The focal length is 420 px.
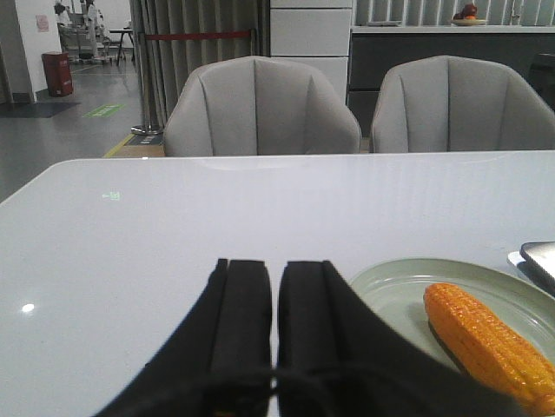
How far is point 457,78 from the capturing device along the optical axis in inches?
45.51

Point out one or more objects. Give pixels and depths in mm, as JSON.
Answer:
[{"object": "corn", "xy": [490, 348], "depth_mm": 305}]

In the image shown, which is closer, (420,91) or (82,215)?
(82,215)

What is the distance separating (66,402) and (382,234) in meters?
0.394

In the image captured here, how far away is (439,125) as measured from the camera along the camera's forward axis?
116.6 cm

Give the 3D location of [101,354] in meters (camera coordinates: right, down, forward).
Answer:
(-0.148, 0.122, 0.367)

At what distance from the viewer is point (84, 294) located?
0.444 metres

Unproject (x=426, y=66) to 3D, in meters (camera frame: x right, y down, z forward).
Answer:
(0.413, -0.393, 1.168)

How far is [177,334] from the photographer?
83 millimetres

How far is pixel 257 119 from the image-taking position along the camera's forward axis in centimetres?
114.0

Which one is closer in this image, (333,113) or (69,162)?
(69,162)

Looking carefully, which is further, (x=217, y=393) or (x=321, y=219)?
(x=321, y=219)

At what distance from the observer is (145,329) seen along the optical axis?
394mm

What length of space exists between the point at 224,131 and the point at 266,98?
0.477 ft

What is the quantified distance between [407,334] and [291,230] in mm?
234

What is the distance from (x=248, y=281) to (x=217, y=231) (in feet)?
1.555

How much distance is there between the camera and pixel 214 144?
1095 millimetres

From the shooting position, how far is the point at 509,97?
3.640 feet
